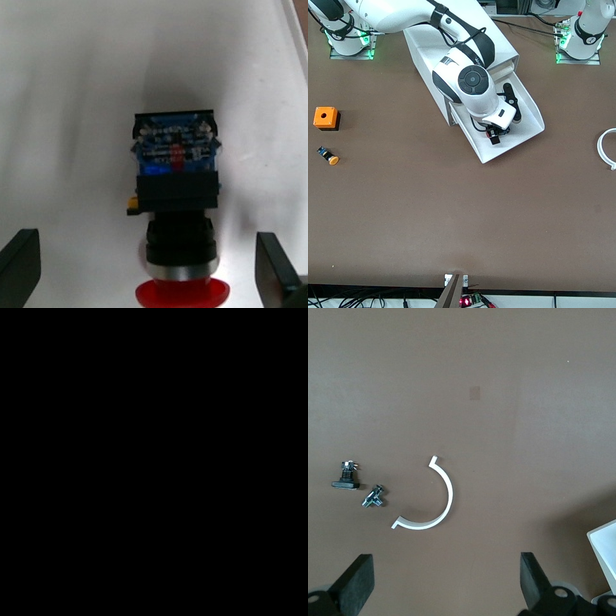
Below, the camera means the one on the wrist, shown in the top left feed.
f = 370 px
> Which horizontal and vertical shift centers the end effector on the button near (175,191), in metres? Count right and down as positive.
[0.011, -0.028]
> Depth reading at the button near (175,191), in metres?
0.147
